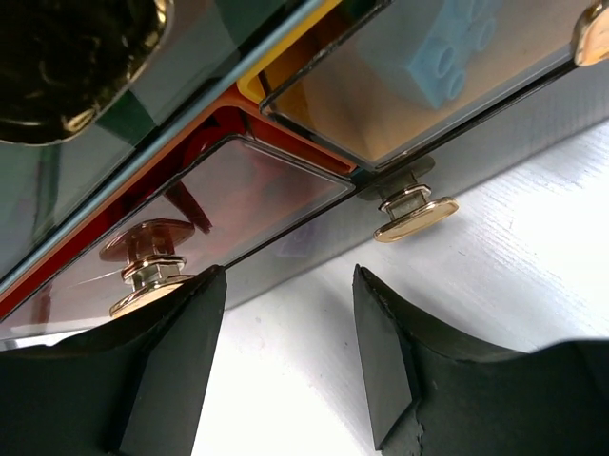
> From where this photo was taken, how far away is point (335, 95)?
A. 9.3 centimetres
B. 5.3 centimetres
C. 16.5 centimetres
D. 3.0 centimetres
A
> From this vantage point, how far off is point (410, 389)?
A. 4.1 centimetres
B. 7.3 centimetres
B
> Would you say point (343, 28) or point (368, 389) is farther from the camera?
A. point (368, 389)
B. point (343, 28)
A
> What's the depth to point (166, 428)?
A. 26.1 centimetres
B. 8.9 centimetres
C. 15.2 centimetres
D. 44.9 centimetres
B
